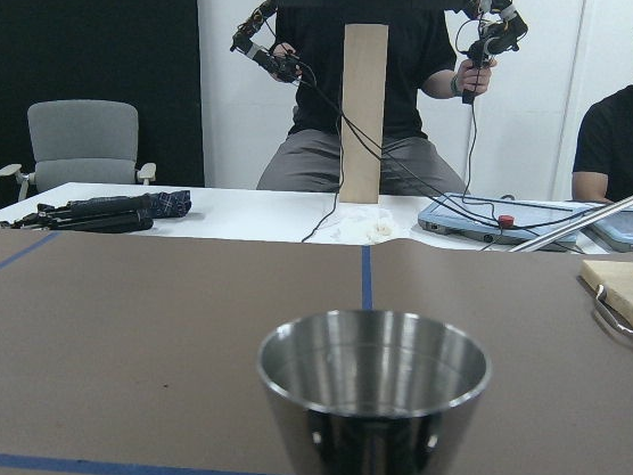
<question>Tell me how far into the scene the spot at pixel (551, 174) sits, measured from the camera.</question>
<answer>~2.5 m</answer>
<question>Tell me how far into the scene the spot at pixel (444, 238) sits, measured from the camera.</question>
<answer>~1.0 m</answer>
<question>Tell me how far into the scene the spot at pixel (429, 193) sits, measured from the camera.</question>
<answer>~1.4 m</answer>
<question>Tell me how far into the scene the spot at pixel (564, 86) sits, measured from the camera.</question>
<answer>~2.4 m</answer>
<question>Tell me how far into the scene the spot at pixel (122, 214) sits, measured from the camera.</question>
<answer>~1.0 m</answer>
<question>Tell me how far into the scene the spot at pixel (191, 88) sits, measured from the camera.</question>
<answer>~2.3 m</answer>
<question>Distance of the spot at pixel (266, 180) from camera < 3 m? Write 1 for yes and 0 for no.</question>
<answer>1</answer>
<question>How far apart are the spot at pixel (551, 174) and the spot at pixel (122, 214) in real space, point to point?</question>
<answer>~2.1 m</answer>
